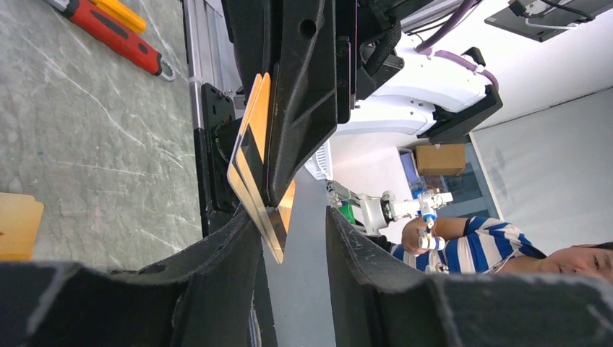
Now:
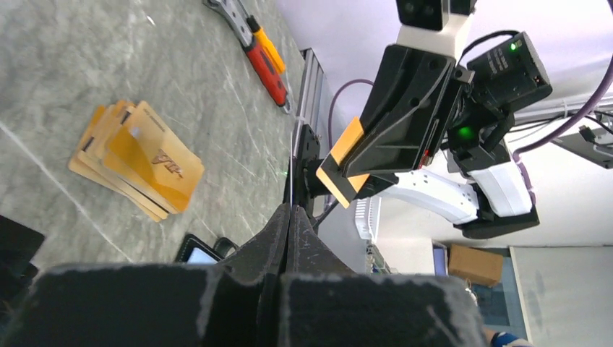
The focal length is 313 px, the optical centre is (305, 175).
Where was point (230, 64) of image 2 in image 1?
[47, 43]
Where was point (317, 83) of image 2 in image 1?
[210, 26]
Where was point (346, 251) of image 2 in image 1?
[302, 200]
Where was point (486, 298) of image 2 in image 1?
[457, 183]
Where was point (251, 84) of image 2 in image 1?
[96, 60]
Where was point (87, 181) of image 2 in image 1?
out of view
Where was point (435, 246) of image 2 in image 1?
[401, 153]
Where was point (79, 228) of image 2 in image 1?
out of view
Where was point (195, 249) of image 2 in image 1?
hidden
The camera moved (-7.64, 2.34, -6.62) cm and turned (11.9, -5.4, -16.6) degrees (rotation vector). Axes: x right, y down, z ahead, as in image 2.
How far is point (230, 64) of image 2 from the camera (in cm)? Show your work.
Match in image 1: (47, 43)
Lens distortion: small
Corrected for the turn = (47, 43) rotated by (-11.9, 5.4, 16.6) degrees = (142, 65)
Disparity in x = 142 − 230 = -88 px
Pixels from centre = 142 − 305 = -163 px
Depth = (focal length × move right − pixels from centre × move ahead) ÷ disparity = (313 × (-7.64) − (-163) × (-6.62)) ÷ (-88) = (-2391.32 − 1079.06) ÷ (-88) = -3470.38 ÷ (-88) = 39.4 cm
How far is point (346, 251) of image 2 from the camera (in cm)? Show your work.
Match in image 1: (302, 200)
Lens distortion: small
Corrected for the turn = (302, 200) rotated by (-11.9, 5.4, 16.6) degrees = (315, 269)
Disparity in x = 315 − 346 = -31 px
Pixels from centre = 315 − 305 = 10 px
Depth = (focal length × move right − pixels from centre × move ahead) ÷ disparity = (313 × (-7.64) − 10 × (-6.62)) ÷ (-31) = (-2391.32 − (-66.2)) ÷ (-31) = -2325.12 ÷ (-31) = 75.0 cm
